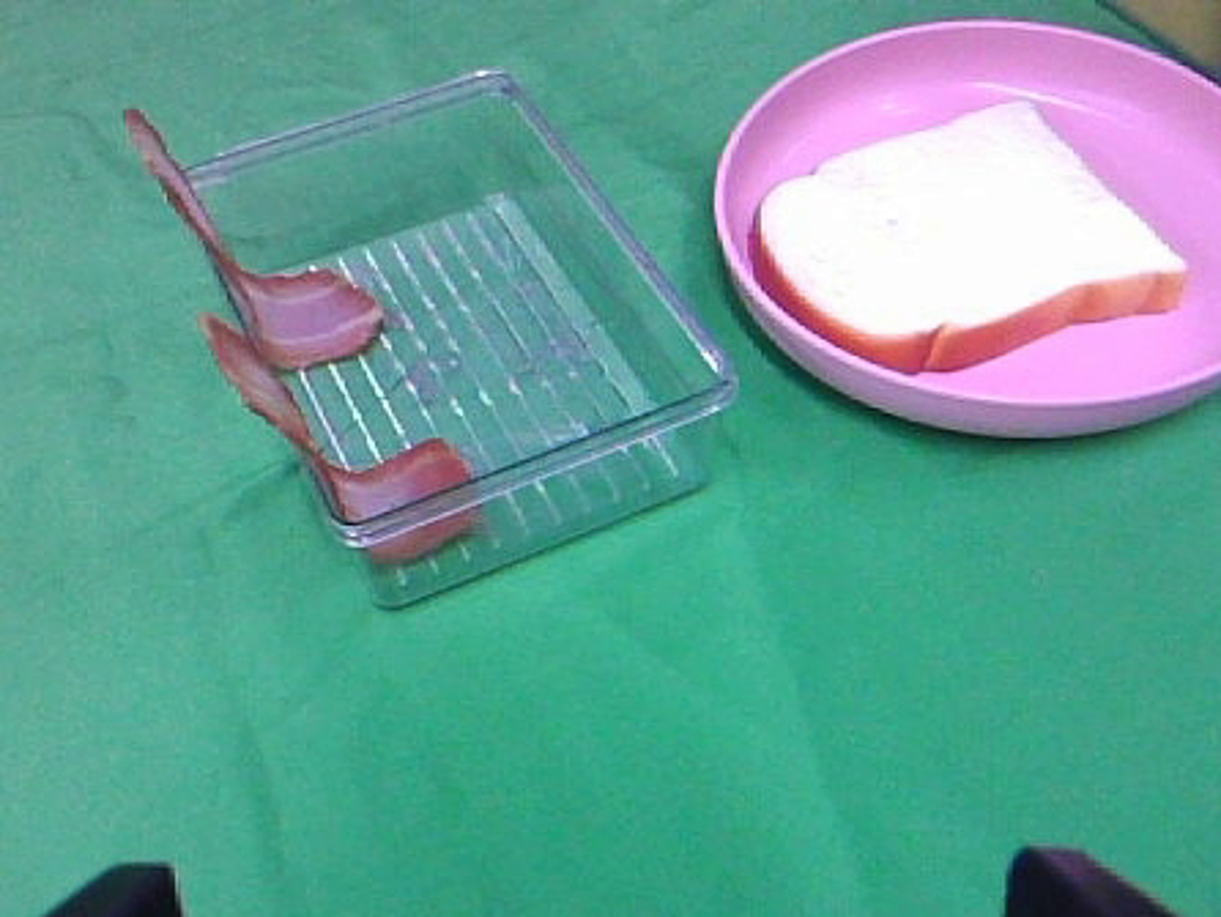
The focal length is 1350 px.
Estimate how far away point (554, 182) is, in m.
0.498
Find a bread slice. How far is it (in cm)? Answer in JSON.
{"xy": [934, 247], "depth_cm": 47.6}
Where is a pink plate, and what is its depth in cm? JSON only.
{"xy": [1184, 151], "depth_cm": 52.2}
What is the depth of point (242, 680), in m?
0.415
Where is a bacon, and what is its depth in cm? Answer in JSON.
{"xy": [431, 466], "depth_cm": 45.5}
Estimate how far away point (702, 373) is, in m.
0.427
